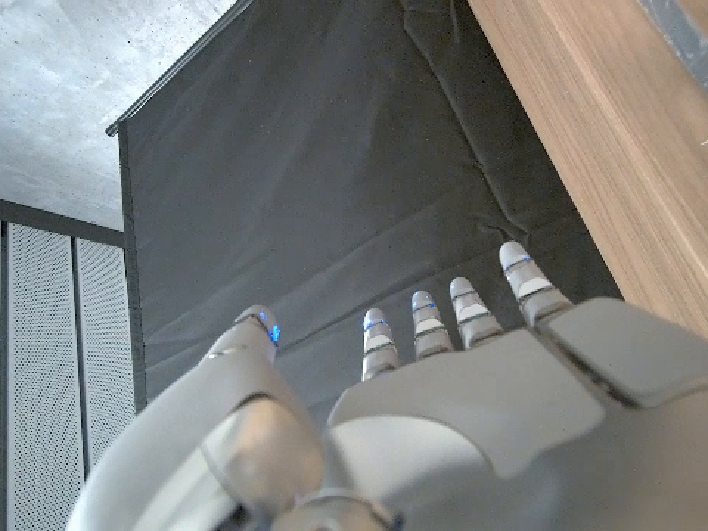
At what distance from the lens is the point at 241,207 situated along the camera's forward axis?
67.9cm

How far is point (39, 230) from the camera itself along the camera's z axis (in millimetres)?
1264

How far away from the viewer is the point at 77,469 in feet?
3.529

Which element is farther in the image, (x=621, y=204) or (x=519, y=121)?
(x=519, y=121)

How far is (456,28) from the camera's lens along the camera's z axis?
0.542 m

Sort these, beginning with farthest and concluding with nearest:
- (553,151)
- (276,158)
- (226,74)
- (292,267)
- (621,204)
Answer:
(226,74), (276,158), (292,267), (553,151), (621,204)

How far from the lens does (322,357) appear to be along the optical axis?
52.6 centimetres

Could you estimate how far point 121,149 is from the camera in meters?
0.921

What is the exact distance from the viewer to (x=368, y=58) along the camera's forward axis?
61.3cm

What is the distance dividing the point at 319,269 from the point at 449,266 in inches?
8.55

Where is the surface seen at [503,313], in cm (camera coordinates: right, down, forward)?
(21.0, 6.2, 44.0)

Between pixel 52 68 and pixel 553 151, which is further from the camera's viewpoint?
pixel 52 68

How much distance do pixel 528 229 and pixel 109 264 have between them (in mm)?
1552

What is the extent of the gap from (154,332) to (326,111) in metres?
0.538

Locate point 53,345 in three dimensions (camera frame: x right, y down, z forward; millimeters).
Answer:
(-970, 243, 1156)

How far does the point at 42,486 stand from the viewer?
3.299 feet

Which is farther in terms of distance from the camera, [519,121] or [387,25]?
[387,25]

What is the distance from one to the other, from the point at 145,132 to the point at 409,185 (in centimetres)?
73.8

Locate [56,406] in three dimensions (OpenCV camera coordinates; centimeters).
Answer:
(-92.1, 40.6, 110.3)

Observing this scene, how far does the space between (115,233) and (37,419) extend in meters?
0.694

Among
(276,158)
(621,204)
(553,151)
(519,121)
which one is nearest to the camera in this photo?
(621,204)

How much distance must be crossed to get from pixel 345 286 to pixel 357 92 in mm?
330

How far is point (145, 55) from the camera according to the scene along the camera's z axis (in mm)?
970
